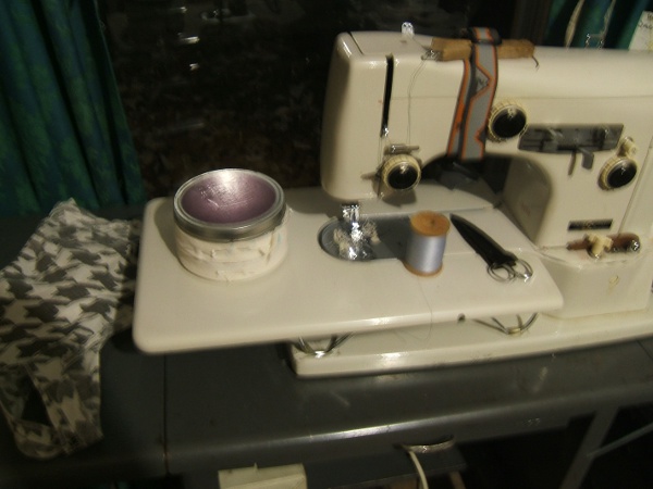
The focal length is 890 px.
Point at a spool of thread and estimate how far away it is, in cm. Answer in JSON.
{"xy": [426, 242], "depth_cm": 74.6}
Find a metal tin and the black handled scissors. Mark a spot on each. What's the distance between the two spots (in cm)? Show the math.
Metal tin: at (231, 225), depth ≈ 72.7 cm
Black handled scissors: at (492, 253), depth ≈ 78.5 cm
Gap across the image ≈ 22.6 cm
Depth gap = 78.5 - 72.7 = 5.8 cm
Distance = sqrt(gap across the image^2 + depth gap^2) = sqrt(22.6^2 + 5.8^2) = 23.3 cm
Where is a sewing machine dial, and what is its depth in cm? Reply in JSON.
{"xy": [619, 167], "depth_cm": 76.3}
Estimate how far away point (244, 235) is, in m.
0.728
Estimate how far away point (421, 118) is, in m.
0.728
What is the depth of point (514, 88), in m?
0.720
